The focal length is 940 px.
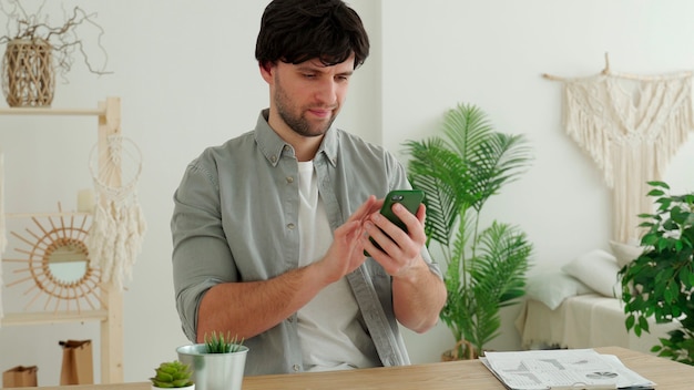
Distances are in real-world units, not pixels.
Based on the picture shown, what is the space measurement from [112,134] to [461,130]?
1.80m

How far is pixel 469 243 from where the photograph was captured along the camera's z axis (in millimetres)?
4828

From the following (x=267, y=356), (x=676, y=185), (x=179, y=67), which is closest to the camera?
(x=267, y=356)

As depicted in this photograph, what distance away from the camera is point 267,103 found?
4.57m

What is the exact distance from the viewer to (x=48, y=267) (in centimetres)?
387

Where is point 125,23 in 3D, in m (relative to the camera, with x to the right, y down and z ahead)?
(-1.01, -0.79, 4.32)

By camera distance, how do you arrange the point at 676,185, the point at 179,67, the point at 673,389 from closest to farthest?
1. the point at 673,389
2. the point at 179,67
3. the point at 676,185

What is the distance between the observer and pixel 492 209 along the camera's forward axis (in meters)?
4.88

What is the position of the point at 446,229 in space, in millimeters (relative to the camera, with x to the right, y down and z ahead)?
(480, 169, 4562)

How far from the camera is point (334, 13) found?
6.36 ft

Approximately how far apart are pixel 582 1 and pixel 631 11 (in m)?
0.31

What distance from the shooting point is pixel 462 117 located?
4730 millimetres

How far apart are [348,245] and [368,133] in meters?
3.04

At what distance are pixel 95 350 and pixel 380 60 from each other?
1947 mm

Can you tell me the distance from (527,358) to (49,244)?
9.32ft

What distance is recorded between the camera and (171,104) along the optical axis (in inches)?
173

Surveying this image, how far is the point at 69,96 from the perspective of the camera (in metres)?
4.27

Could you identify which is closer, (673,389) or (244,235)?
(673,389)

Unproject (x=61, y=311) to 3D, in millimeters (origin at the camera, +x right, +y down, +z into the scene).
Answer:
(-1210, 496, 3994)

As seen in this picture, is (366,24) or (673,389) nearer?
(673,389)

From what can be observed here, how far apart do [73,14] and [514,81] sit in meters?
2.22

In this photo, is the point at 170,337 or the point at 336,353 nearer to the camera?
the point at 336,353

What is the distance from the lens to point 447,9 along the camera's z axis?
4770 mm
